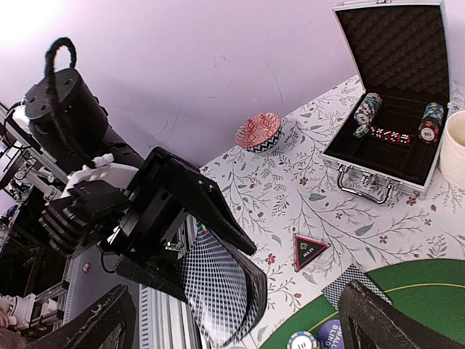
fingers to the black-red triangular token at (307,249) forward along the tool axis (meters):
0.215
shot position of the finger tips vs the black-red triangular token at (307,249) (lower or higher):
lower
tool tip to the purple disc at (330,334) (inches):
10.2
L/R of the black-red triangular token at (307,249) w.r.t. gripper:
right
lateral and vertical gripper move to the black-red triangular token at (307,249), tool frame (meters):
0.114 to the right, then 0.174 down
